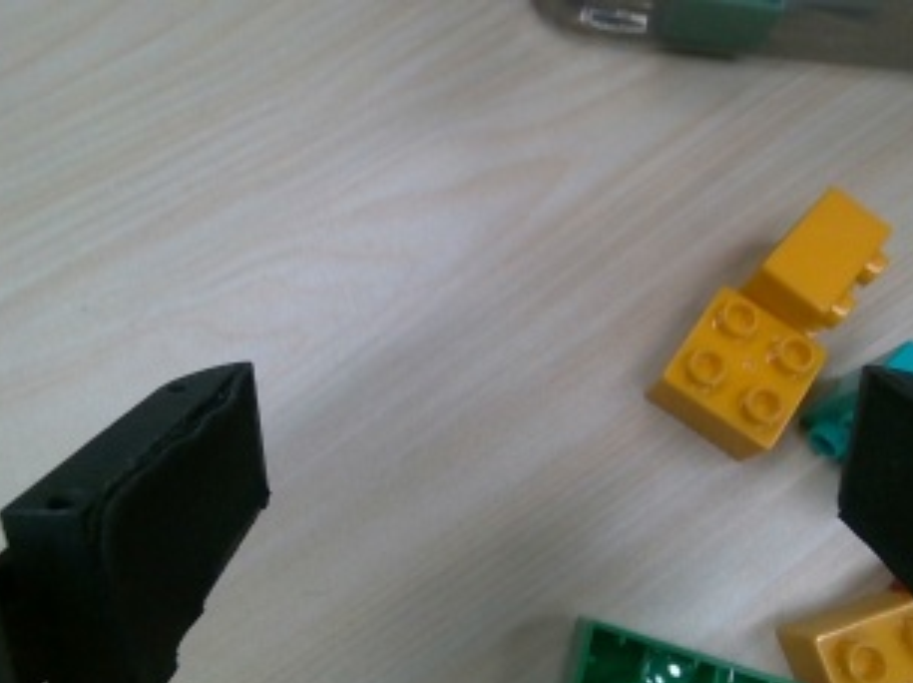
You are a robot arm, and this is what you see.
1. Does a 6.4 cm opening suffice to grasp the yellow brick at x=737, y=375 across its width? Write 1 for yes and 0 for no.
1
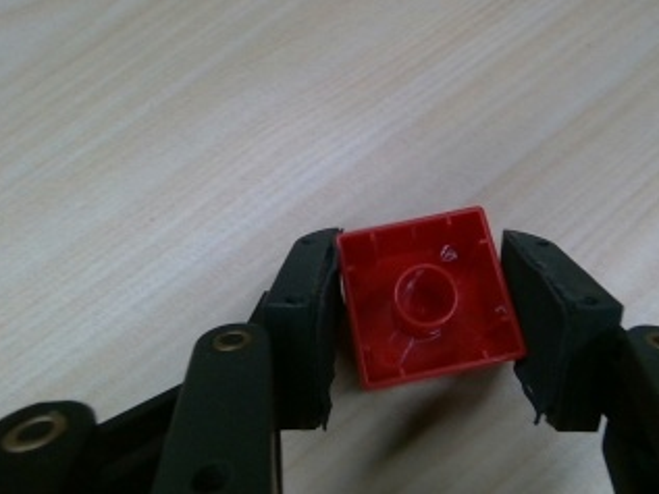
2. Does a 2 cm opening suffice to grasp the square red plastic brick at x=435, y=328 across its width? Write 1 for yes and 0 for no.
0
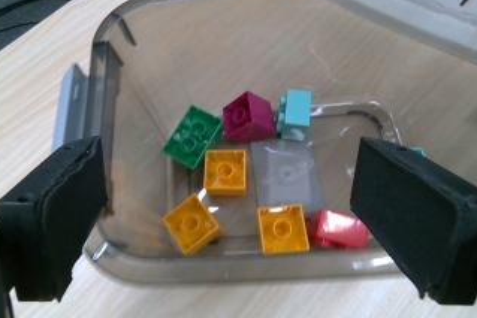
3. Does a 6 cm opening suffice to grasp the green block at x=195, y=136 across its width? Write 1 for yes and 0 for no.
1
